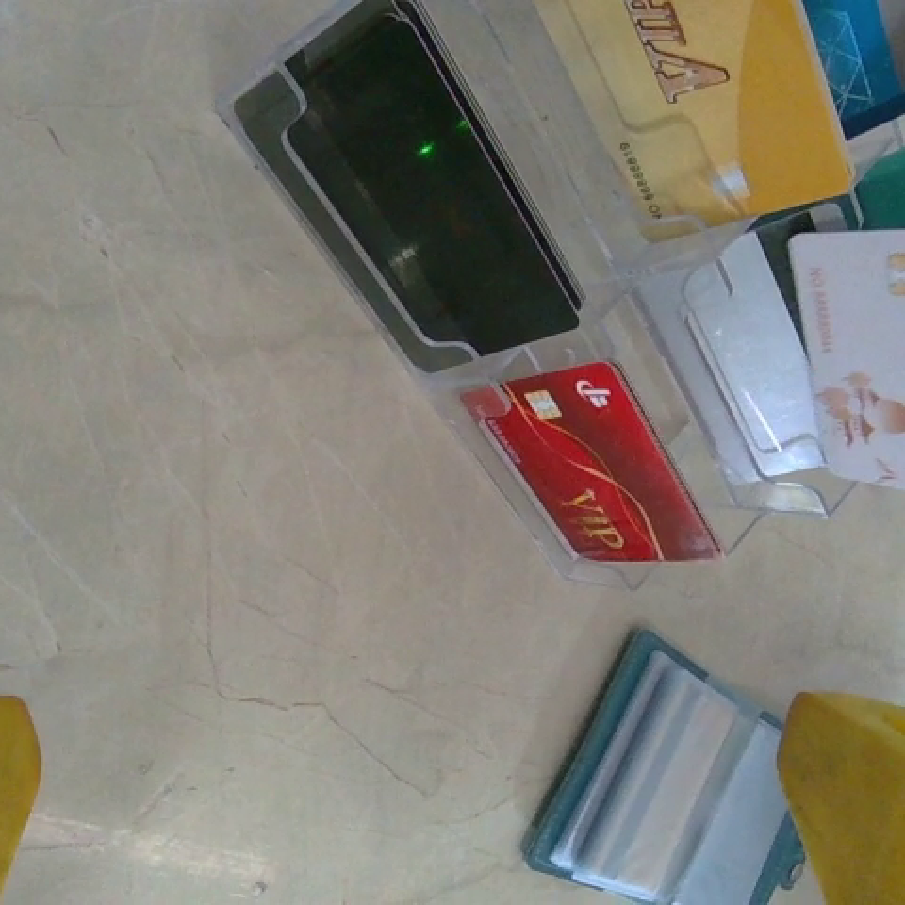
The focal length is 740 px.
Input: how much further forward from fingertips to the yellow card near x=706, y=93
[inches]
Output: 4.8
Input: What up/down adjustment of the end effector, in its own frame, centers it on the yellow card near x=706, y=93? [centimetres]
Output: up 7.3
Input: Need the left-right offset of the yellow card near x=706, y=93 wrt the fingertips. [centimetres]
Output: right 7.1
